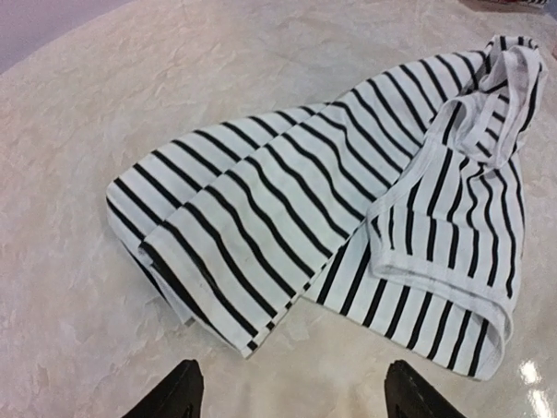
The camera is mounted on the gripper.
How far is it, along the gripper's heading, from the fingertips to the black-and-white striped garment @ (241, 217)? approx. 0.117 m
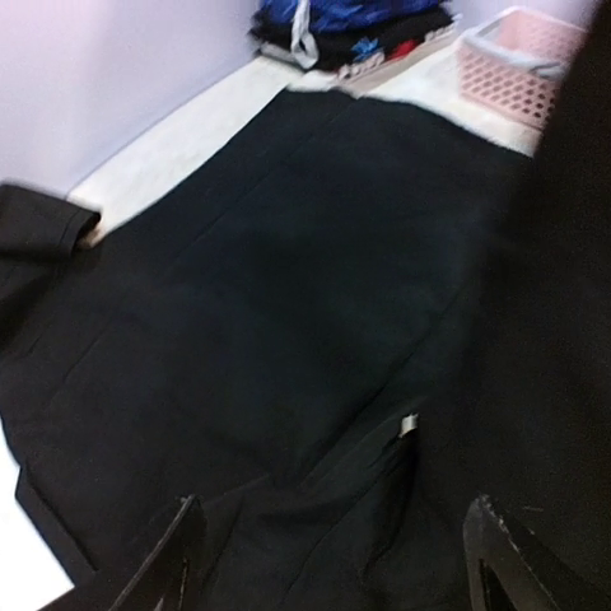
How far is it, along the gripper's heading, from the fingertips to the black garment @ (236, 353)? approx. 0.268 m
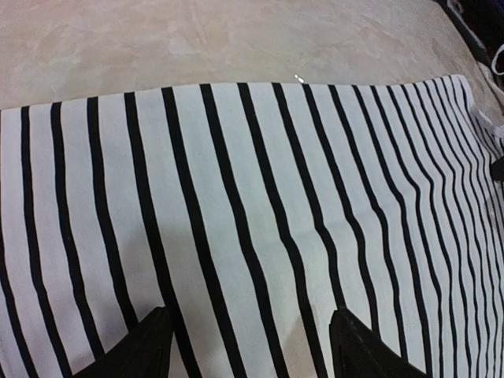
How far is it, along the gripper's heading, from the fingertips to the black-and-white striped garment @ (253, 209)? approx. 0.042 m
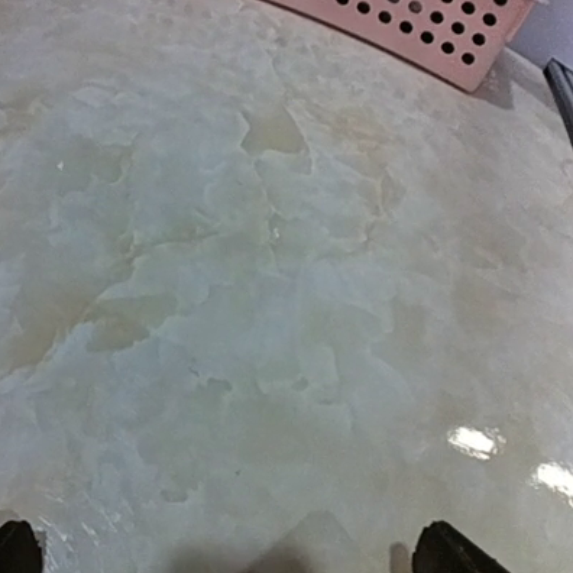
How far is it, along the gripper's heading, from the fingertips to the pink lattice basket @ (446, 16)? approx. 0.235 m
